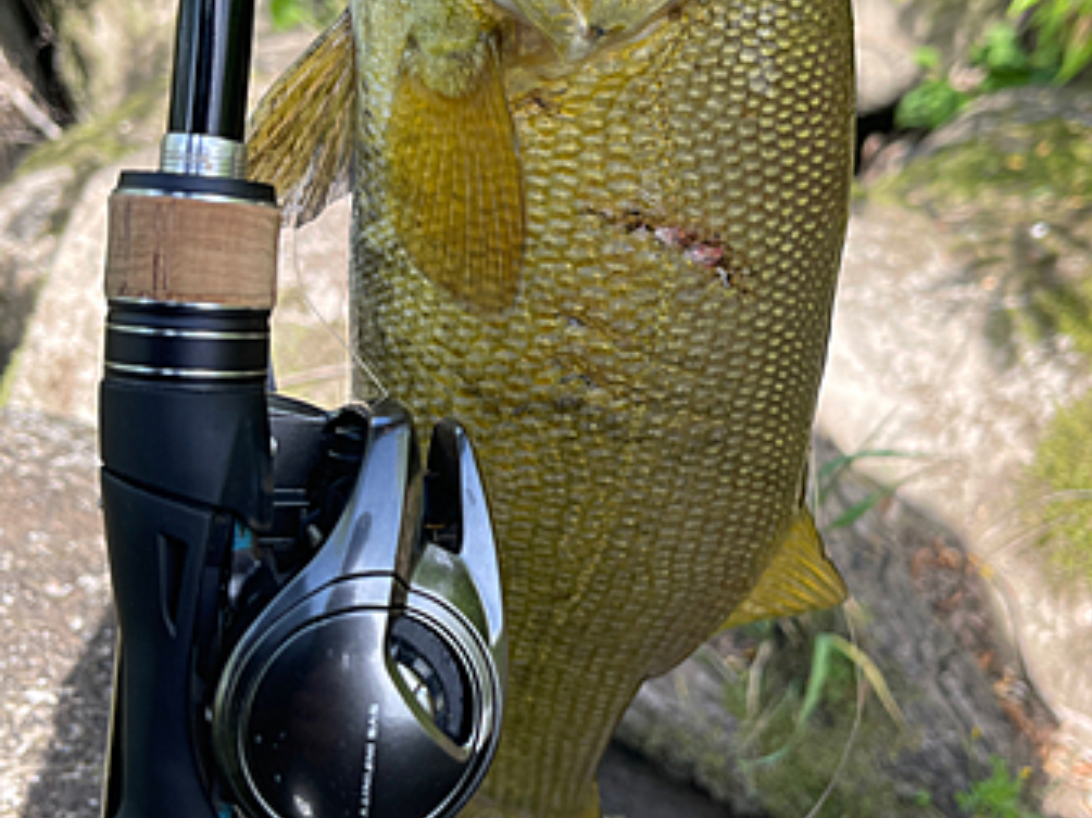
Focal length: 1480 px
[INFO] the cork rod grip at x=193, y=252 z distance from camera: 0.22 metres
